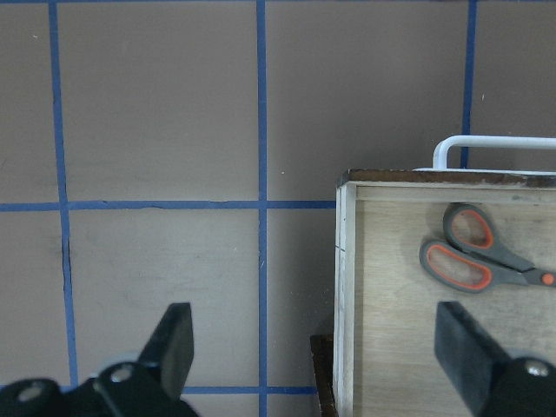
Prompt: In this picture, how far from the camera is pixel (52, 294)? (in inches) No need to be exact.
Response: It's 20 in away.

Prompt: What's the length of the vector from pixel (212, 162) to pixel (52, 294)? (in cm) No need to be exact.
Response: ~26 cm

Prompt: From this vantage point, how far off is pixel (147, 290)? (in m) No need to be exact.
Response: About 0.50 m from the camera.

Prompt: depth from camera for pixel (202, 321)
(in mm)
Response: Close to 503 mm.

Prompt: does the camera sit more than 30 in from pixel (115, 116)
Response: No.

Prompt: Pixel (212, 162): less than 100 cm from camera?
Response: Yes.

